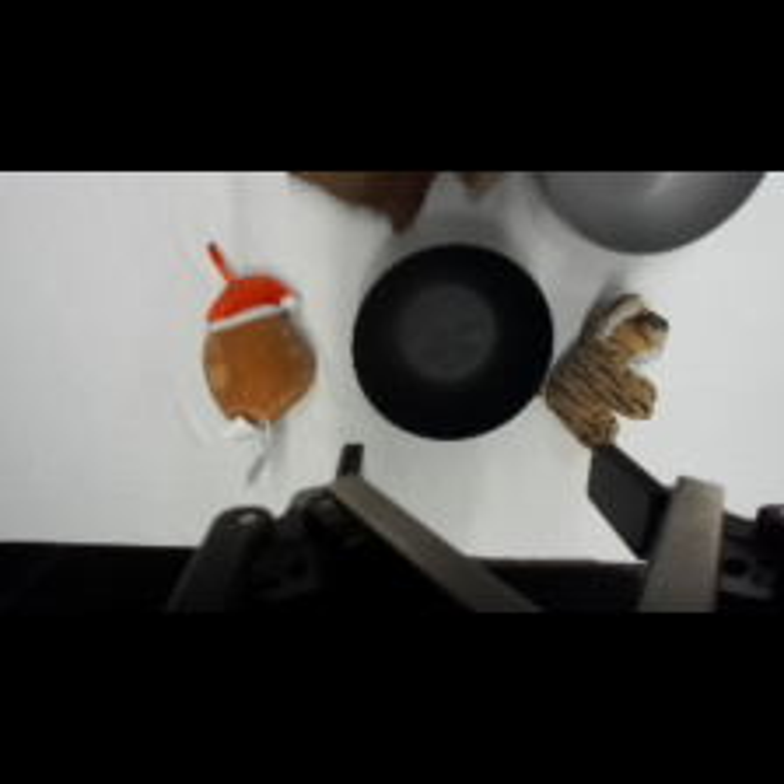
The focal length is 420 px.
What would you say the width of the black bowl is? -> That'd be about 174 mm.
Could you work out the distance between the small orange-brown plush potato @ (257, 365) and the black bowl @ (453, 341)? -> I get 190 mm.
